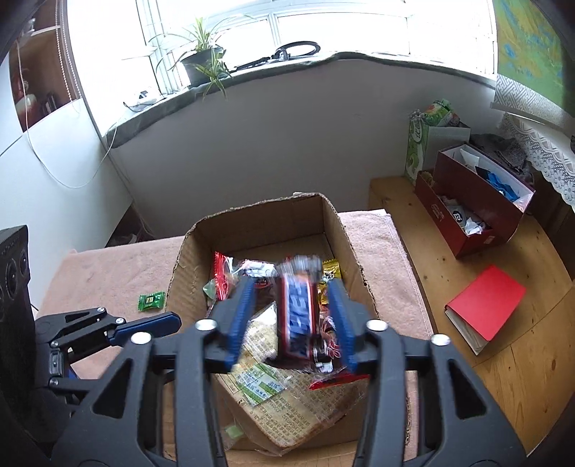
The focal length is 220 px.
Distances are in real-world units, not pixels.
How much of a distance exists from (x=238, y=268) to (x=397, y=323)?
6.63 inches

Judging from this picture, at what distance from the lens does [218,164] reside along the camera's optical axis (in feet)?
2.312

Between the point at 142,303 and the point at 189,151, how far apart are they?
0.562m

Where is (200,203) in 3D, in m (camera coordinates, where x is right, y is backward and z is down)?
(-0.342, -0.813, -0.093)

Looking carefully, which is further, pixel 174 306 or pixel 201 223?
pixel 201 223

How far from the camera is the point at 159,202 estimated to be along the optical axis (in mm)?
795

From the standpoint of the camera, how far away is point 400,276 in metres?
0.218

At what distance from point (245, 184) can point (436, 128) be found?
2.185 ft

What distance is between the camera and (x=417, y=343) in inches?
2.64

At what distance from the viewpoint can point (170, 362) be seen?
0.206 ft

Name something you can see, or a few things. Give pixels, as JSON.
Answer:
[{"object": "large clear-wrapped printed pack", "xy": [283, 406]}, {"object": "red book", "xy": [485, 305]}]

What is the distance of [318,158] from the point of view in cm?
71.1

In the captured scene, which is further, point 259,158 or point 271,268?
point 259,158

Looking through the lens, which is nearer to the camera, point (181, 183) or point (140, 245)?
point (140, 245)

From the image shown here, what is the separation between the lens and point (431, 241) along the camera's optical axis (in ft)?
1.712

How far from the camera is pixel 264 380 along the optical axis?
0.138 meters

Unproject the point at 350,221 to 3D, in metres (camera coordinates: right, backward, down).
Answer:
(0.085, -0.295, -0.008)

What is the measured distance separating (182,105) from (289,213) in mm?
561
